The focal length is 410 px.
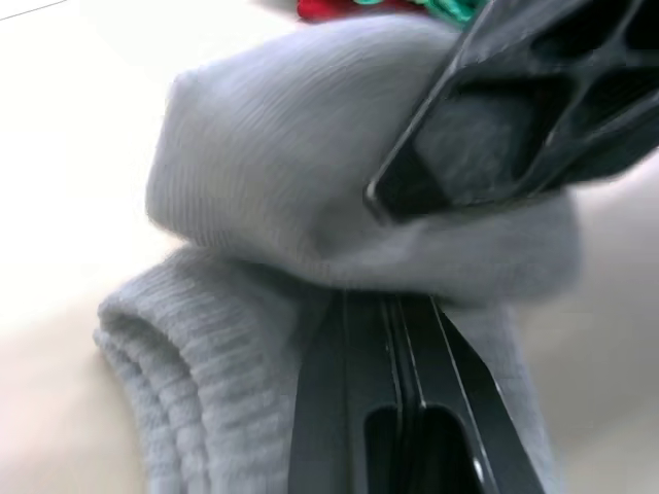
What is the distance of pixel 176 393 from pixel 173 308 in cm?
1.6

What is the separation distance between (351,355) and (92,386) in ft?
0.186

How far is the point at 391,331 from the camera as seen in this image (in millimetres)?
66

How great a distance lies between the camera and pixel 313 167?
0.064 m

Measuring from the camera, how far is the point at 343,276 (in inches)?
2.81

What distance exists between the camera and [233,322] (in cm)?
7.6

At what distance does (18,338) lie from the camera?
3.54 inches

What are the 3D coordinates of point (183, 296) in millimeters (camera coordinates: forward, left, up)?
(78, 28, -10)

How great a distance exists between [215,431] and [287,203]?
41 millimetres

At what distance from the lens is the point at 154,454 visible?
6.9 centimetres

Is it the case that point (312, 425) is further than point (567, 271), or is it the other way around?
point (567, 271)

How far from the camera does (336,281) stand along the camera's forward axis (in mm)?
72

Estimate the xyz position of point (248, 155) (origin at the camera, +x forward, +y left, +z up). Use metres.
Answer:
(0.063, 0.013, 0.014)

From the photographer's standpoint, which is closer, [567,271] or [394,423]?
[394,423]

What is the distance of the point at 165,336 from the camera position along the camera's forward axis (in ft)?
0.257

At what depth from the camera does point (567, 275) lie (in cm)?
8.0

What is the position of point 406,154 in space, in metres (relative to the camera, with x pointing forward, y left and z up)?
(0.060, -0.011, 0.014)

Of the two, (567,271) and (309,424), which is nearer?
(309,424)

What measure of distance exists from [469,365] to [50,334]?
88mm
